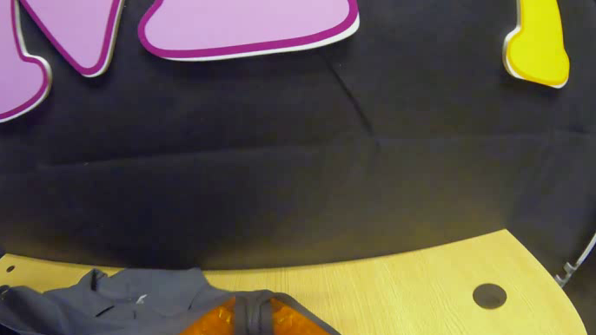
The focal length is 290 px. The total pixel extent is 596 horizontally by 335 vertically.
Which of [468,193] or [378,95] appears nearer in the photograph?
[378,95]

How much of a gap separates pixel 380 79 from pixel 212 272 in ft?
1.168

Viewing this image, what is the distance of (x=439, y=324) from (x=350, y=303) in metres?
0.122

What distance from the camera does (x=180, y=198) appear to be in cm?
25.2

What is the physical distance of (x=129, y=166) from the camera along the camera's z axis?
0.219 m

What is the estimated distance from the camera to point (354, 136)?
23.3 cm

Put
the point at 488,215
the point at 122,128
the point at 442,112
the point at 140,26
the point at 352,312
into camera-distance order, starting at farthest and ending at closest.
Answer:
the point at 488,215
the point at 352,312
the point at 442,112
the point at 122,128
the point at 140,26

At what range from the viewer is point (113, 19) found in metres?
0.141

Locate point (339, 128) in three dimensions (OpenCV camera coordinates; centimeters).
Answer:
(3.5, -3.7, 22.6)

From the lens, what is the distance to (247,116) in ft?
0.684

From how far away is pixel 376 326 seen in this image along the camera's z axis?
26.7 cm

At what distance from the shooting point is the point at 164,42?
16.0cm

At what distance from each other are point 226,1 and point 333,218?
0.828 ft

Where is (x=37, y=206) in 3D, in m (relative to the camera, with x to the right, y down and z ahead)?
(-0.323, 0.052, 0.232)

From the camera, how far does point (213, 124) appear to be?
0.683 feet

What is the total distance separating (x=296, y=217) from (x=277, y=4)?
226mm

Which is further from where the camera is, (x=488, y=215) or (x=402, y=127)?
(x=488, y=215)

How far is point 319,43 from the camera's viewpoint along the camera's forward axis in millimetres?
177

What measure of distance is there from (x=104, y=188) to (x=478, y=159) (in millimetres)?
404

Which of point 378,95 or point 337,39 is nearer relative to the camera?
point 337,39

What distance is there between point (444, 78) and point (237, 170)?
20.6 cm

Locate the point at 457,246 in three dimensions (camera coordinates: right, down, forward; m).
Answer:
(0.264, 0.138, 0.382)

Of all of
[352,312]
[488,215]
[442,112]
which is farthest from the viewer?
[488,215]
